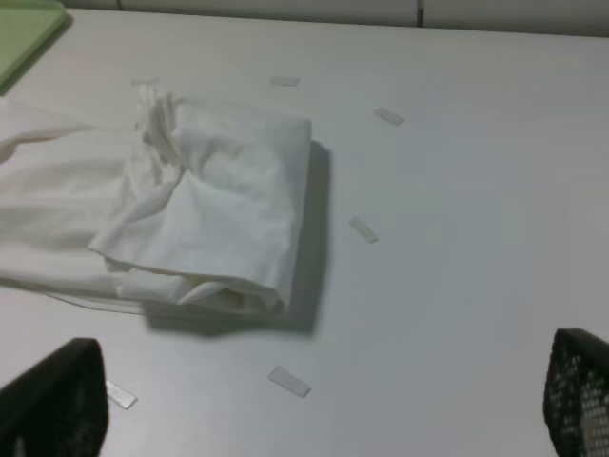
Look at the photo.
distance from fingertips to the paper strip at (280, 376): 282 millimeters
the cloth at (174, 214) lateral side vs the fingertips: left
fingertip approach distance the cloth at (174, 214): 325 millimeters
